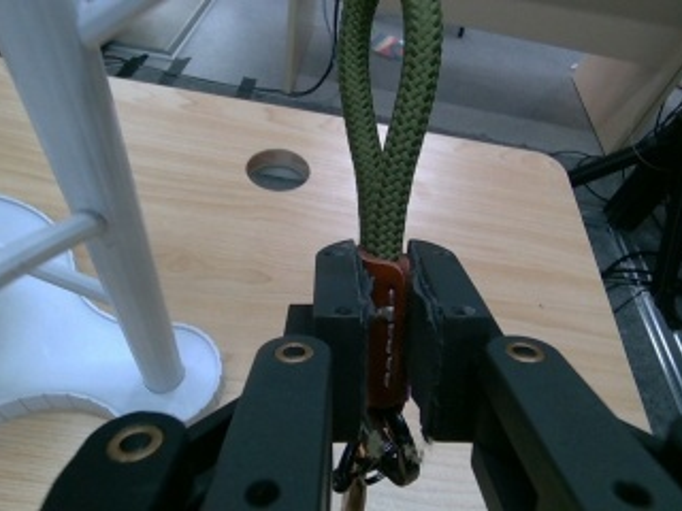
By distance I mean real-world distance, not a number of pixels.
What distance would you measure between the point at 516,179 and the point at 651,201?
113.3 cm

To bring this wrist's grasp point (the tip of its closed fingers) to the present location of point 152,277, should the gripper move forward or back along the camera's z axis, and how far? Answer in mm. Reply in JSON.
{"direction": "forward", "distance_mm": 59}

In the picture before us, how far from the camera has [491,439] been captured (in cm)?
7.2

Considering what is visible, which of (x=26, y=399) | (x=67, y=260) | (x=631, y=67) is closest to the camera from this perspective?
(x=26, y=399)

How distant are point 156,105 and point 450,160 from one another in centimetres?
25.7

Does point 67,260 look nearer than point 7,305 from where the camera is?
No

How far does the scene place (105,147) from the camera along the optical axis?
121 millimetres

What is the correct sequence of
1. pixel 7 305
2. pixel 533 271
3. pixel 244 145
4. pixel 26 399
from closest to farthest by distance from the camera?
1. pixel 26 399
2. pixel 7 305
3. pixel 533 271
4. pixel 244 145

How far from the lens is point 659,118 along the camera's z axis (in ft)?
4.799

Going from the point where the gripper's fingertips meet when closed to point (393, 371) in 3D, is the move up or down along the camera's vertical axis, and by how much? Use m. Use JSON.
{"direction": "down", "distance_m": 0.017}

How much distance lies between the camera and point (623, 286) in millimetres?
1220

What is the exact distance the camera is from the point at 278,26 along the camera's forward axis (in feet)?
6.053

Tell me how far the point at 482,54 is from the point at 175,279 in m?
2.002

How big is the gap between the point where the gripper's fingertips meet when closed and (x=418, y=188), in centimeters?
27.3

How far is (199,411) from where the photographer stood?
0.744 feet

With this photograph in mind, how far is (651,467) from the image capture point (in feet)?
0.163

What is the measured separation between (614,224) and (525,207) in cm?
118.5

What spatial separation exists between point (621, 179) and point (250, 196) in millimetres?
1501

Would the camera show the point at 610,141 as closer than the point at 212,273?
No

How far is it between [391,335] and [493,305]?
234 millimetres

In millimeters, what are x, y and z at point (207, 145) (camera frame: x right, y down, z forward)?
(-107, -88, 371)

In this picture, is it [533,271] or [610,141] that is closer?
[533,271]

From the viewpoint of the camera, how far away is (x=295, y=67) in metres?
1.538

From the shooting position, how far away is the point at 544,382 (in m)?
0.065

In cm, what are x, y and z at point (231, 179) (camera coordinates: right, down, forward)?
(-8.3, -5.7, 35.0)

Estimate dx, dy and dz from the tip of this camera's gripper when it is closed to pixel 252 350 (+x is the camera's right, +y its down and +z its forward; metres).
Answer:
(-0.060, 0.048, 0.153)

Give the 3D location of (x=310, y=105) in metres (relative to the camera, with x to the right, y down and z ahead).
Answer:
(-0.102, -0.499, 1.538)
